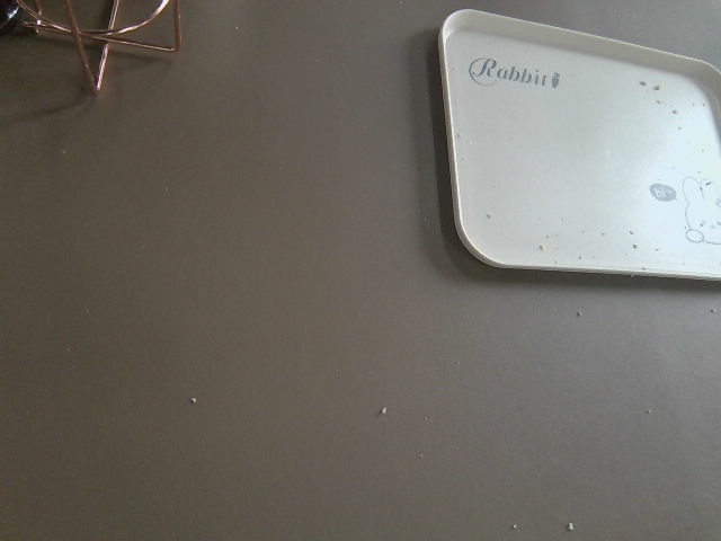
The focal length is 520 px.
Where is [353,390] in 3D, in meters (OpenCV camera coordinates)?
(-0.005, 0.072, 0.321)

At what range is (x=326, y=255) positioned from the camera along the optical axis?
34.3cm

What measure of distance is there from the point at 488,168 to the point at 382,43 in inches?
5.06

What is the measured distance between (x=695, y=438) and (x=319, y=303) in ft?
0.964

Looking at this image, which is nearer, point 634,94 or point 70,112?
point 70,112

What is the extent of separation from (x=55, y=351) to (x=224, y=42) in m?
0.233

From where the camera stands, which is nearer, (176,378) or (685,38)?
(176,378)

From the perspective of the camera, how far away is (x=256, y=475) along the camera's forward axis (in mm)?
291

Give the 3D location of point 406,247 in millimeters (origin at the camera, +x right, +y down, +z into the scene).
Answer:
(31, -18, 361)

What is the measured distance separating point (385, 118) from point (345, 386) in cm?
19.8

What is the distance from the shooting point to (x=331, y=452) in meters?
0.306

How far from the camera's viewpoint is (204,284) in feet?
1.033

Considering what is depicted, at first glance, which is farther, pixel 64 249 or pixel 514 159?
pixel 514 159

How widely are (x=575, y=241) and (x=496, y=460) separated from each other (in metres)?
0.177

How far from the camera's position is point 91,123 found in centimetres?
32.5

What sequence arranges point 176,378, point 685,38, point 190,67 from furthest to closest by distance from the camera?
1. point 685,38
2. point 190,67
3. point 176,378

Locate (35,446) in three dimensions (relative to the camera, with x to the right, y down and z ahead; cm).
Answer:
(-16.6, 8.8, 26.6)

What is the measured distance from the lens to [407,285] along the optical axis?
353mm

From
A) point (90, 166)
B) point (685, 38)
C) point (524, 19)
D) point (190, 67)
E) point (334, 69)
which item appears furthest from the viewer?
point (685, 38)

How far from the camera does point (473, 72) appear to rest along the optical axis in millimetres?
425

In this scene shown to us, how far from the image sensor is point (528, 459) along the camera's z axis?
13.37 inches

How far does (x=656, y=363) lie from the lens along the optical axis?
392 millimetres

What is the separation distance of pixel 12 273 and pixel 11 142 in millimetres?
81
